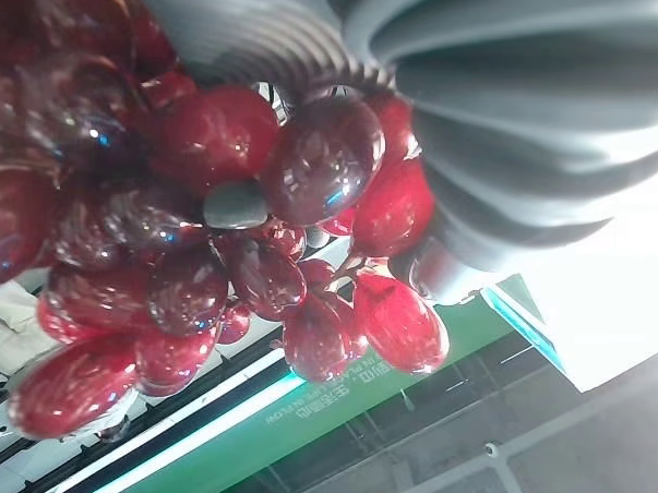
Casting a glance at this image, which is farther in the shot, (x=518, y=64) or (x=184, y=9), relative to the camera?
(x=184, y=9)

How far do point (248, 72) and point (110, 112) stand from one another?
2.9 cm

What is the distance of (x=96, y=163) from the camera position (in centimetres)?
7.6

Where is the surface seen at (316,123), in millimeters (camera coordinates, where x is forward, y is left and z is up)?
(67, 2, 23)

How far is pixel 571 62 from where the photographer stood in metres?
0.034

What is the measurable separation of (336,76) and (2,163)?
0.236 ft

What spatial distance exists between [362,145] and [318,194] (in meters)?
0.013

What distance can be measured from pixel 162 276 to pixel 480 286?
0.071 metres

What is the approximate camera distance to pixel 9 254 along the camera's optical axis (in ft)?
0.244

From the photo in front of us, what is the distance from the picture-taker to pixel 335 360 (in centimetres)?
9.5

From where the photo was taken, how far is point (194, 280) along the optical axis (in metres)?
0.082

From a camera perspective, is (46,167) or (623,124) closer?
(623,124)

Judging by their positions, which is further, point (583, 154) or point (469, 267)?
point (469, 267)

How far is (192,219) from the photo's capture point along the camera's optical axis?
0.256 feet

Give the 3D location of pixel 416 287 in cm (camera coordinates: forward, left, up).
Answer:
(8.4, -2.2, -1.0)

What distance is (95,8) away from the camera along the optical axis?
7.8cm

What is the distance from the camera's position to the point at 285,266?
0.088 meters

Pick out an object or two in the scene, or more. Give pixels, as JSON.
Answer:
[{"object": "grapes", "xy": [201, 259]}]
